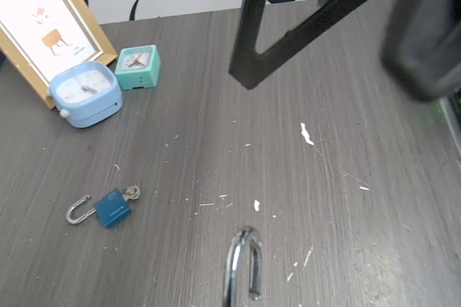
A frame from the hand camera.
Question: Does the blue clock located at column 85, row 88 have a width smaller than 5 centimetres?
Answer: No

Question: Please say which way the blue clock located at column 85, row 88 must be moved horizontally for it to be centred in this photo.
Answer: right

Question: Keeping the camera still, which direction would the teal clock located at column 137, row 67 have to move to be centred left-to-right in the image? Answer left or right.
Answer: right

